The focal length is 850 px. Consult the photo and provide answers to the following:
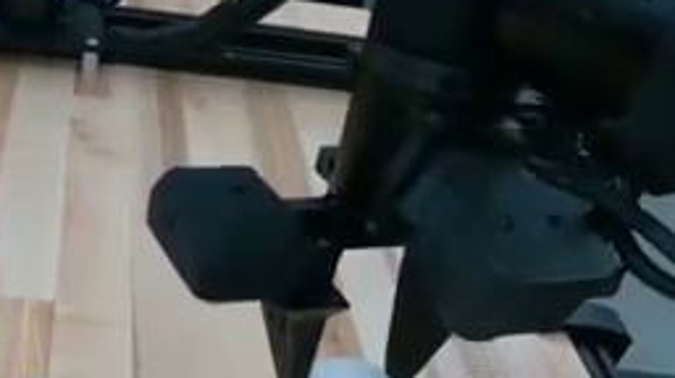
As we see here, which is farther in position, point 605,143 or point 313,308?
point 313,308

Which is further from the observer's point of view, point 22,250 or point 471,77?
point 22,250

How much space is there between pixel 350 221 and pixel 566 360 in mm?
274

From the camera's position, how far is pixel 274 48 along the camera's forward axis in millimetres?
769

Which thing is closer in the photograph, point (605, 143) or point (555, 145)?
point (605, 143)

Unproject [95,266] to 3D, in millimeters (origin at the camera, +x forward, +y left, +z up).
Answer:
(496, 146, -46)

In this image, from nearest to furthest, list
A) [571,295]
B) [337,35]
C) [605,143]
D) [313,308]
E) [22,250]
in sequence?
1. [605,143]
2. [571,295]
3. [313,308]
4. [22,250]
5. [337,35]

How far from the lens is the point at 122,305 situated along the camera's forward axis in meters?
0.473

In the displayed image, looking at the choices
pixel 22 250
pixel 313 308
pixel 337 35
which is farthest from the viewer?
pixel 337 35

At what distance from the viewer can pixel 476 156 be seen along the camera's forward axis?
30.0 centimetres

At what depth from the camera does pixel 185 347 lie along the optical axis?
46.0 centimetres

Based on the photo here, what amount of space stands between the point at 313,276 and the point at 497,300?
68mm

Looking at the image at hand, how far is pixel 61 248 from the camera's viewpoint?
0.500 meters

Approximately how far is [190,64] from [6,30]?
0.508 feet

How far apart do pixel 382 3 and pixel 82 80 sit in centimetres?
43.2

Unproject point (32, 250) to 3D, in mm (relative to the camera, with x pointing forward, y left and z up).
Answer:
(491, 184, -36)

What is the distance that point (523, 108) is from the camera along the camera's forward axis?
0.299m

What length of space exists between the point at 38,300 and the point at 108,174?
142mm

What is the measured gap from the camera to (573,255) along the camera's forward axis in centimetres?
28.2

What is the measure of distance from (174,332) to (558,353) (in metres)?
0.239

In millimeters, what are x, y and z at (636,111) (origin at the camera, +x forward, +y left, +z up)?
(235, -74, 19)

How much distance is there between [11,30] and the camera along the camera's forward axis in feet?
2.190

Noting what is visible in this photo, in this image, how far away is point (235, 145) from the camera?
651 millimetres
